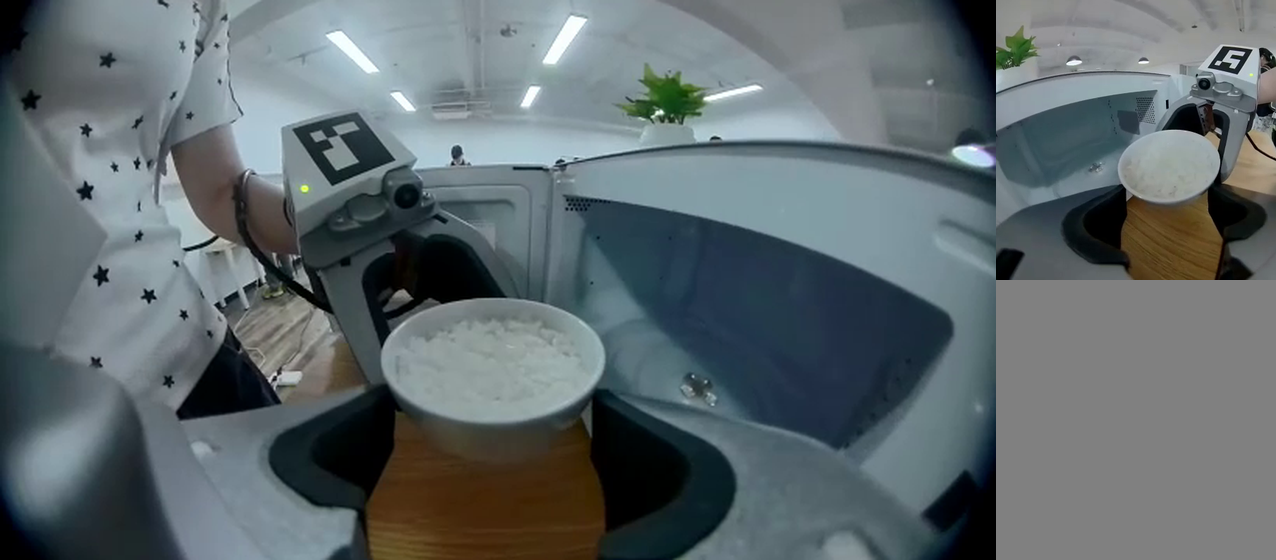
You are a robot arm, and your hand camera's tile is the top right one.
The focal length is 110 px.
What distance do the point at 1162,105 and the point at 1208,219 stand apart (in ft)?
0.880

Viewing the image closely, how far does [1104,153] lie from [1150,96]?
240mm

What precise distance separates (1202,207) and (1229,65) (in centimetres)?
27.4

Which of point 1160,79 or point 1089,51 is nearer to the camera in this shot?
point 1160,79

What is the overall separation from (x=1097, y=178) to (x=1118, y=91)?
21.8 centimetres

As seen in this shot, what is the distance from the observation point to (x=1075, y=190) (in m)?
0.237

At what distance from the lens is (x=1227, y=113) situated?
9.3 centimetres

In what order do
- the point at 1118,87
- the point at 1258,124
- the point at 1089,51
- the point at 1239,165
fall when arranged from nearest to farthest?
the point at 1118,87 → the point at 1239,165 → the point at 1258,124 → the point at 1089,51

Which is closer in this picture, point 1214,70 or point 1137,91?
point 1214,70

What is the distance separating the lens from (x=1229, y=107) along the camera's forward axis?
0.309 ft

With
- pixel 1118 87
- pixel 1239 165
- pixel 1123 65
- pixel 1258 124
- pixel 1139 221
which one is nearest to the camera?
pixel 1118 87

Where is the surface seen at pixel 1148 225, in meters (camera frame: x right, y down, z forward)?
(0.014, 0.172, 0.185)

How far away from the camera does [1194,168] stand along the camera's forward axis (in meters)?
0.092

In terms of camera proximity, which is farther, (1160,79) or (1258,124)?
(1258,124)

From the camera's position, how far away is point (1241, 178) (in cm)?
19.4

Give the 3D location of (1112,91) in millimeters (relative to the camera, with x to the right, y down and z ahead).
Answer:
(-35, -67, 145)

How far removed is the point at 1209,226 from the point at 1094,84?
11.92 inches

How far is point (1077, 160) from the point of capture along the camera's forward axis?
0.357 meters

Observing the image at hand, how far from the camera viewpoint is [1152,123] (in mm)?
259

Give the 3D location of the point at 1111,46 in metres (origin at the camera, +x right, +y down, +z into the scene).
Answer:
(-1.249, -3.769, 3.604)

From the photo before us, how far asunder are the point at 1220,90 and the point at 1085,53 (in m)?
5.403

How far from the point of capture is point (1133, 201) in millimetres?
243

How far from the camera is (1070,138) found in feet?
1.219
